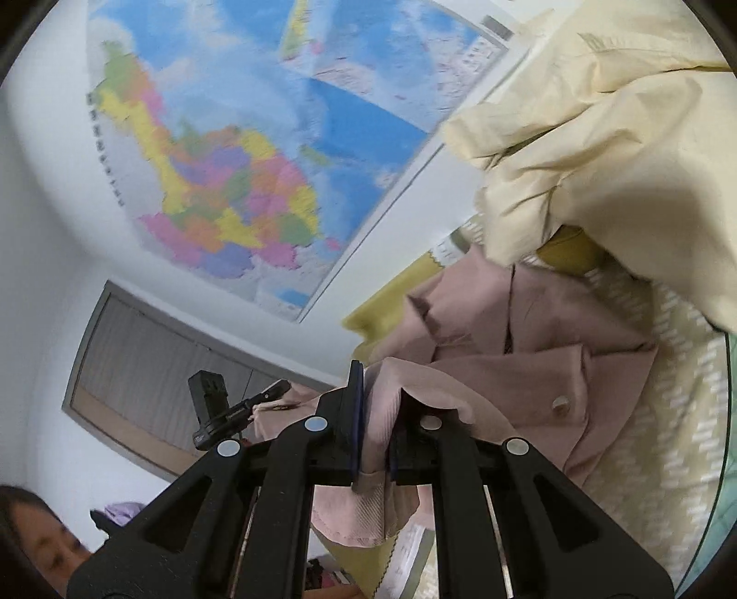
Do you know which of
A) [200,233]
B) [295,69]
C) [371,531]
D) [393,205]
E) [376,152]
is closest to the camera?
[371,531]

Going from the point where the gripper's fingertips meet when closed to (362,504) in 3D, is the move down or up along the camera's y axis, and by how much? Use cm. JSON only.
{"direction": "down", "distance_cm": 3.0}

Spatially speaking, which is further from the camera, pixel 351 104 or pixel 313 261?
pixel 313 261

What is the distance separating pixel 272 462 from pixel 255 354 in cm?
160.9

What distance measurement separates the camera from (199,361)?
1374 mm

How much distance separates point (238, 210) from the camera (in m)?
0.466

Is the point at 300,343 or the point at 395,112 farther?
the point at 300,343

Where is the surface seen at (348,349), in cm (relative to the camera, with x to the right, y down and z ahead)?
(-7.6, 19.1, 108.9)

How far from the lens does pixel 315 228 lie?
0.472m

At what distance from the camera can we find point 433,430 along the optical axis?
75mm

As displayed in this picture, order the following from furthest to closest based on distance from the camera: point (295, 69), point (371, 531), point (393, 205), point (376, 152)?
1. point (393, 205)
2. point (376, 152)
3. point (295, 69)
4. point (371, 531)

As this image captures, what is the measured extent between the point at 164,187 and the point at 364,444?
601 millimetres

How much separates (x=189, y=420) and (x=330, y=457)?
5.400 ft

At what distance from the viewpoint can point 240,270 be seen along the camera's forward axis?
696 millimetres

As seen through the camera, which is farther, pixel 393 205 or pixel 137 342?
pixel 137 342

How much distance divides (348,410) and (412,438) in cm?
2.2

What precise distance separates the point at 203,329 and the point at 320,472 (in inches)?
65.00

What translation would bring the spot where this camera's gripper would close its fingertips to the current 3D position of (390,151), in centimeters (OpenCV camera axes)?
(2.5, -21.2, 17.6)

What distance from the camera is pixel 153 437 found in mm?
1115

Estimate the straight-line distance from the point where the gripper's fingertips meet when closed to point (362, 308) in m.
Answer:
0.558

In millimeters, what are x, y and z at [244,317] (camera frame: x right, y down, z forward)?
(-509, 72, 1089)

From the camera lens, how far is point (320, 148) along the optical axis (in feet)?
1.044

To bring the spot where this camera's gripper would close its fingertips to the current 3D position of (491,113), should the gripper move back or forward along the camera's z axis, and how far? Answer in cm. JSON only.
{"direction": "forward", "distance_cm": 5.8}

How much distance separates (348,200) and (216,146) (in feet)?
0.721

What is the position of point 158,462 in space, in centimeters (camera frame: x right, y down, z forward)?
(-118.7, 92.1, 107.7)

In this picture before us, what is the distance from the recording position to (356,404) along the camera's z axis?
0.293ft

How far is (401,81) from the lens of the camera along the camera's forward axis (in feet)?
0.722
